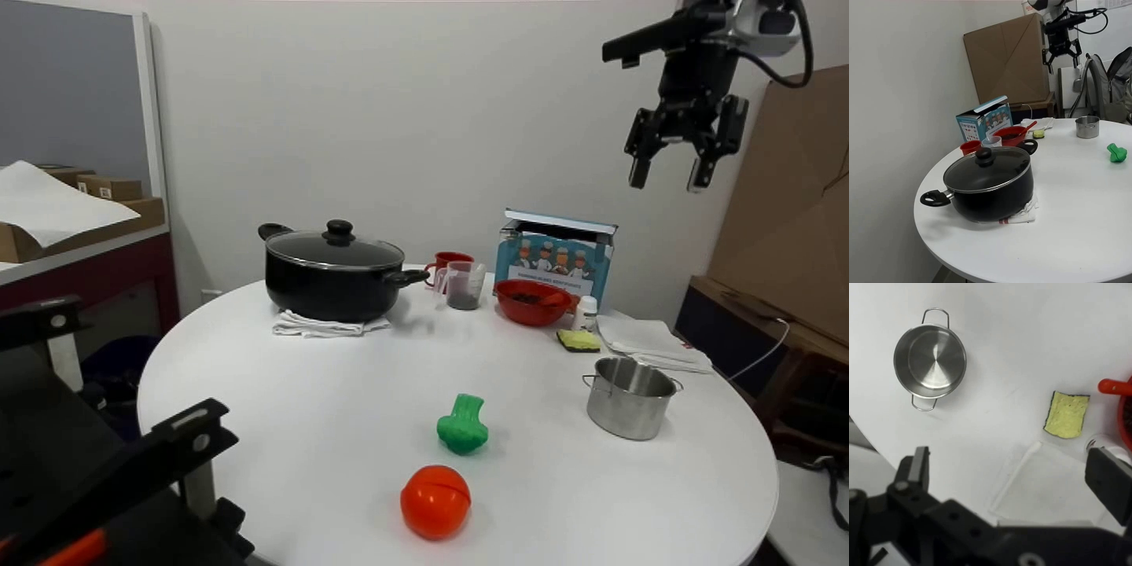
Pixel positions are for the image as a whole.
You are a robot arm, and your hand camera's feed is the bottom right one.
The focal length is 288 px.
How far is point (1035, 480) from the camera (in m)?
0.468
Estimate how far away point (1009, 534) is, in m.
0.084
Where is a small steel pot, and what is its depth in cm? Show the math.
Location: (930, 362)
Edge pixels: (912, 328), (950, 393)
Apparent size = sqrt((950 - 912)**2 + (393 - 328)**2) = 75 px
Real size ~ 10.5 cm
Depth = focal length * real size / apparent size = 288 * 10.5 / 75 = 40.3 cm
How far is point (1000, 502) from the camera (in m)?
0.484
